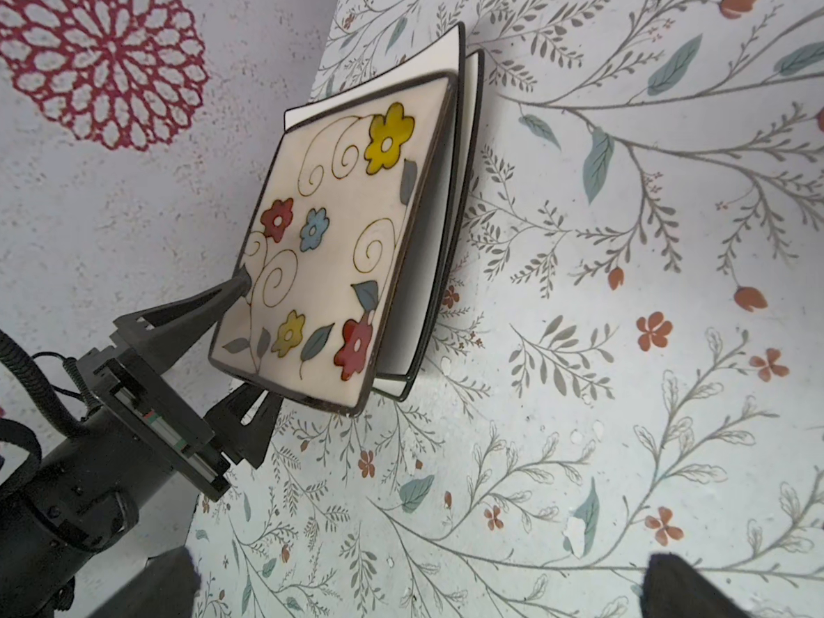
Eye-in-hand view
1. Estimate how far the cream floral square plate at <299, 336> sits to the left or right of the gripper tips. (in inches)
left 3.3
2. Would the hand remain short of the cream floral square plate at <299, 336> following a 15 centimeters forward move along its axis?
yes
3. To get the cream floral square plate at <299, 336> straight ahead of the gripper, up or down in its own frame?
down
